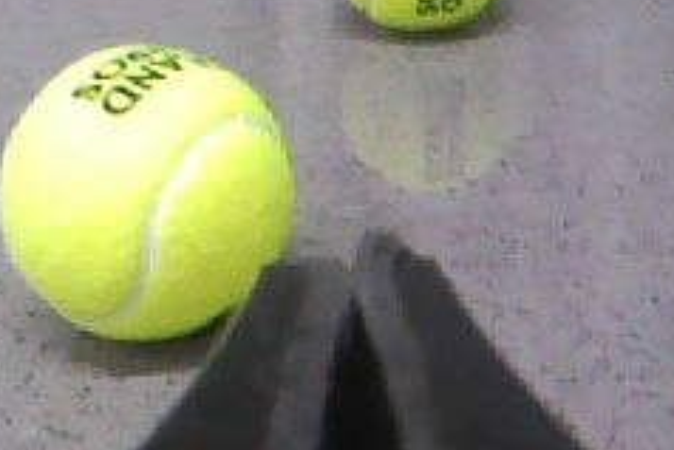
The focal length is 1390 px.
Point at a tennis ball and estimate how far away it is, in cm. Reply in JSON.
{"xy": [145, 176], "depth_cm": 29.8}
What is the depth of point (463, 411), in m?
0.090
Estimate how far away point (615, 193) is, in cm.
38.8
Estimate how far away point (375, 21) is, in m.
0.523
